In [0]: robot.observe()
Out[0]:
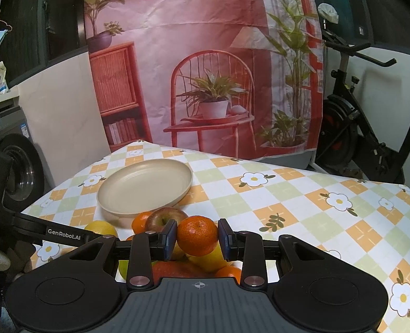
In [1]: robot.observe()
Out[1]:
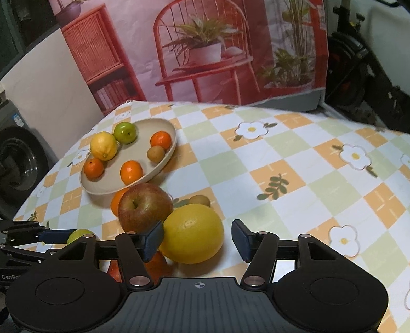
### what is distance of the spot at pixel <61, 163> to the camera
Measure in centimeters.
approximately 42.6cm

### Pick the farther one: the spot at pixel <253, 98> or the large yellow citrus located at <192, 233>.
the spot at pixel <253, 98>

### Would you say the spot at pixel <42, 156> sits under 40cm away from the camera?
no

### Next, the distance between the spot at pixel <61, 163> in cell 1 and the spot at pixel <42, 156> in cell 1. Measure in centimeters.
approximately 83.8cm

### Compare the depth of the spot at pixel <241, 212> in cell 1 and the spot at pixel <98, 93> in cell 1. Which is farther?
the spot at pixel <98, 93> in cell 1

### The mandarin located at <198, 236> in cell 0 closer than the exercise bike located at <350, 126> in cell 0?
yes

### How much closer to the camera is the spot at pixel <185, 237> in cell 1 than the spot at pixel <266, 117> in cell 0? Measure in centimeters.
84.7cm

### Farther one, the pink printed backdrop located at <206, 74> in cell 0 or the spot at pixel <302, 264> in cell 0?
the pink printed backdrop located at <206, 74> in cell 0

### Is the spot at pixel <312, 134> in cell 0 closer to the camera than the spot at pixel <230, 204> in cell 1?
no

